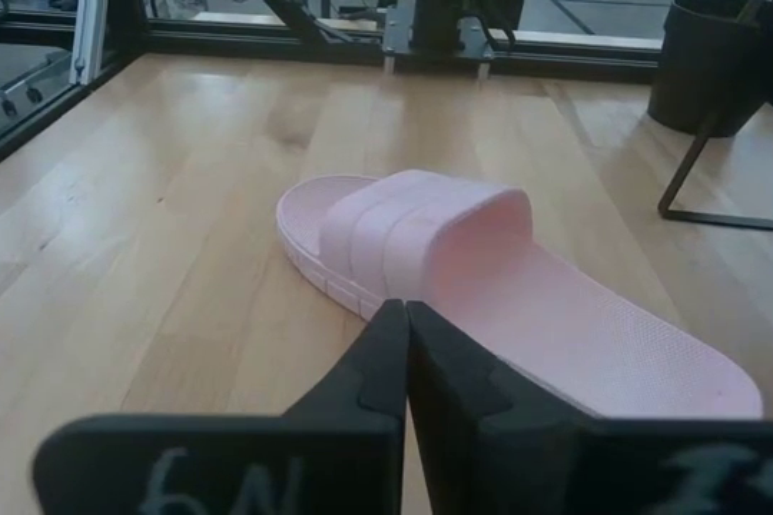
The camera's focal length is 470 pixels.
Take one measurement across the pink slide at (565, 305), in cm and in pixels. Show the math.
Actual size ≈ 24.9 cm
Endpoints: (291, 190), (755, 386)
Size in the image = √((755 - 291)² + (386 - 190)²) = 504 px
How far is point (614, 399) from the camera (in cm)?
18.1
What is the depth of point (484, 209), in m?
0.23
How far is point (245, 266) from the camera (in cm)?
27.3
